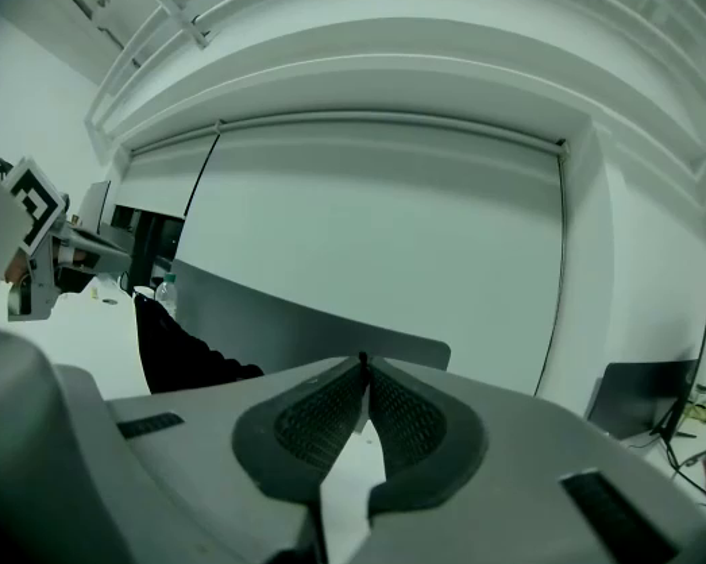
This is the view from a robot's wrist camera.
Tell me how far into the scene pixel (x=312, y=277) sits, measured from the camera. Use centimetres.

About 70.8 centimetres

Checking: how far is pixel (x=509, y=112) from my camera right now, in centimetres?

About 45.7 centimetres

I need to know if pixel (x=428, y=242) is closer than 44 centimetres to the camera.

No

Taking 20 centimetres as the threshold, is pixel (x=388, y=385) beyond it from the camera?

No

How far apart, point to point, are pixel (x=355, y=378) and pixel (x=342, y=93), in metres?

About 0.946 metres

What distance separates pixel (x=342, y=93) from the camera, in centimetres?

About 61.8 centimetres

